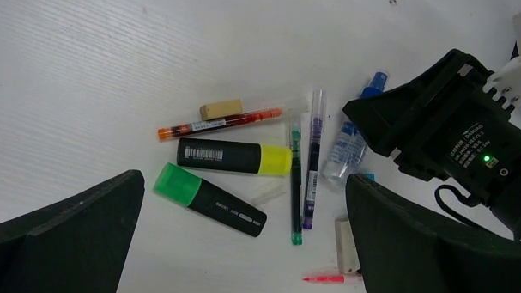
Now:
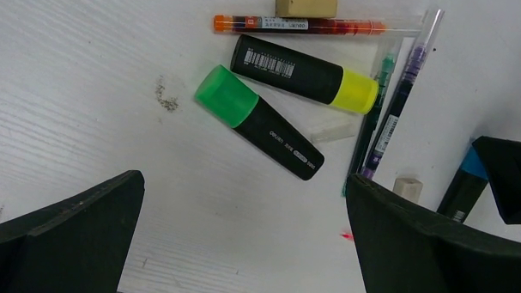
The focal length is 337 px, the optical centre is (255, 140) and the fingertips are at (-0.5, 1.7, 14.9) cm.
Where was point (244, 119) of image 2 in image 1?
[193, 198]
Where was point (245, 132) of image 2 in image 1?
[196, 207]
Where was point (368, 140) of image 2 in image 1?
[298, 193]
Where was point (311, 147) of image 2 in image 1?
[254, 208]
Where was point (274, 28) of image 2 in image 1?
[201, 129]
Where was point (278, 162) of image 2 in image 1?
[229, 226]
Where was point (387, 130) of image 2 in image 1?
[311, 182]
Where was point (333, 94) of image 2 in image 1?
[257, 164]
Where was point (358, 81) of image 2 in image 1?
[274, 151]
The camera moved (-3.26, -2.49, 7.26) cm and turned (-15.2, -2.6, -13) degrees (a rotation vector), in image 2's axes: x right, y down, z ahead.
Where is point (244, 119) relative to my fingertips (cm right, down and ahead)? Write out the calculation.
Match in image 1: (193, 198)
Lens distortion: small
Corrected for the turn = (193, 198) rotated by (15.2, 2.6, 13) degrees = (208, 95)
Disparity in x = 208 - 244 = -36 px
Pixels from centre = 208 - 255 = -47 px
Depth = (focal length · move right - pixels from centre · move ahead) / disparity = (337 · (-3.26) - (-47) · 7.26) / (-36) = (-1098.62 - (-341.22)) / (-36) = -757.4 / (-36) = 21.0 cm
Right of the camera = (x - centre x) · depth / focal length = (244 - 255) · 21.0 / 337 = -0.7 cm
Down from the camera = (y - centre y) · depth / focal length = (119 - 140) · 21.0 / 337 = -1.3 cm
From the fingertips = (right, down, depth) - fingertips = (-0.7, -1.3, 21.0) - (-0.5, 1.7, 14.9) = (-0.2, -3.0, 6.1) cm
Between the fingers? no
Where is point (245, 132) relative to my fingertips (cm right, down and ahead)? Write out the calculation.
Match in image 1: (196, 207)
Lens distortion: small
Corrected for the turn = (196, 207) rotated by (15.2, 2.6, 13) degrees = (209, 104)
Disparity in x = 209 - 245 = -36 px
Pixels from centre = 209 - 255 = -46 px
Depth = (focal length · move right - pixels from centre · move ahead) / disparity = (337 · (-3.26) - (-46) · 7.26) / (-36) = (-1098.62 - (-333.96)) / (-36) = -764.66 / (-36) = 21.2 cm
Right of the camera = (x - centre x) · depth / focal length = (245 - 255) · 21.2 / 337 = -0.6 cm
Down from the camera = (y - centre y) · depth / focal length = (132 - 140) · 21.2 / 337 = -0.5 cm
From the fingertips = (right, down, depth) - fingertips = (-0.6, -0.5, 21.2) - (-0.5, 1.7, 14.9) = (-0.1, -2.2, 6.3) cm
Between the fingers? no
